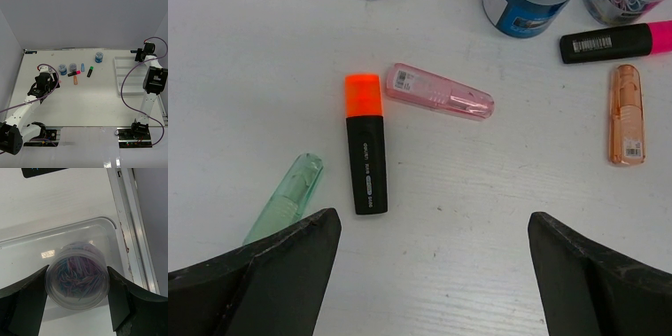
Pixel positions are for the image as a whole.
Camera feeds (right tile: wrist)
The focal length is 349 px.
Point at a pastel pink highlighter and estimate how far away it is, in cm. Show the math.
Position in the image: (440, 91)
Opposite edges: (386, 78), (493, 110)
Size in pixels = √((493 − 386)² + (110 − 78)²) = 112 px
True size ≈ 8.6 cm
Depth = focal length × true size ÷ size in pixels = 349 × 8.6 ÷ 112 = 26.8 cm
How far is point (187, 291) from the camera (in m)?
0.06
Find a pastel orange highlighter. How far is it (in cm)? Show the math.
Position in the image: (626, 114)
Opposite edges: (627, 64), (627, 165)
Size in pixels = 165 − 64 = 101 px
True size ≈ 8.6 cm
Depth = focal length × true size ÷ size in pixels = 349 × 8.6 ÷ 101 = 29.7 cm
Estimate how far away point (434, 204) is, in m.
0.27
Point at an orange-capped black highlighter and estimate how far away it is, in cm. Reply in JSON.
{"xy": [366, 146], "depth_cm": 25.6}
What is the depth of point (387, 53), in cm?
27.7
